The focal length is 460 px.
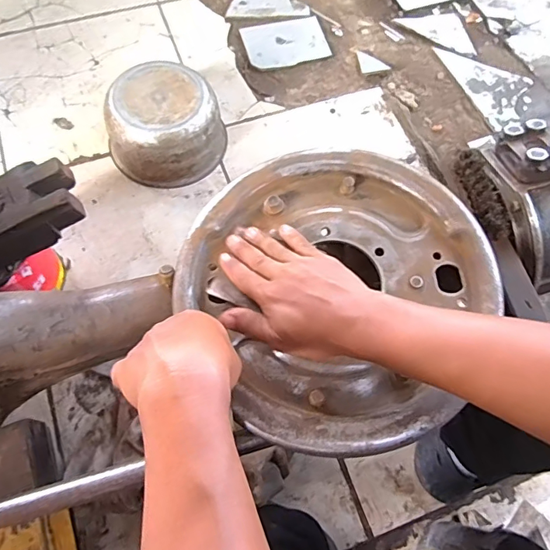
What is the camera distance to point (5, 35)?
1.014 m

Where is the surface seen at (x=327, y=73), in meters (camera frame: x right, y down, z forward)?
(0.118, -0.455, 1.029)

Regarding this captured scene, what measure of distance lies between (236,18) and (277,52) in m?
0.146

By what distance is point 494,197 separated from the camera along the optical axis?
1.517 ft

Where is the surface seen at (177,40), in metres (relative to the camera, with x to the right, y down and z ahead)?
(-0.223, -0.534, 1.039)

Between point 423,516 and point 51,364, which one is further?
point 423,516

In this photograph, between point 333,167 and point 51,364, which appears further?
point 333,167

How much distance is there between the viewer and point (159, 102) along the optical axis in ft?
2.711

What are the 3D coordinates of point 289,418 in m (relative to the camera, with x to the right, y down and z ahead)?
(0.012, 0.121, 0.385)

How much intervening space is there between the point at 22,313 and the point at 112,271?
1.343ft

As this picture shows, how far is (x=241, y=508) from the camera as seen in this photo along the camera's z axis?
0.249 metres

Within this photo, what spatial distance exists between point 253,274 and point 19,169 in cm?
43.9

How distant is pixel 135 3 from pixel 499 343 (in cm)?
113.8

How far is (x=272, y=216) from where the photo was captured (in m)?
0.479

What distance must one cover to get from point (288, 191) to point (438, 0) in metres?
0.955

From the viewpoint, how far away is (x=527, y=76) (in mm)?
1045

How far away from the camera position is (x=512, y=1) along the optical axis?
1135 millimetres

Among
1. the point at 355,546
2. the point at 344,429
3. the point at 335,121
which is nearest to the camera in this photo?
the point at 344,429

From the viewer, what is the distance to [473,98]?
3.310ft

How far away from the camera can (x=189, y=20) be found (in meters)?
1.064

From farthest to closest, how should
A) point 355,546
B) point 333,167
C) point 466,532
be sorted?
point 355,546, point 466,532, point 333,167

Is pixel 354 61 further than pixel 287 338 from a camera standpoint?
Yes

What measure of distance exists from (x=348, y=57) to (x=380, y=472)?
34.61 inches
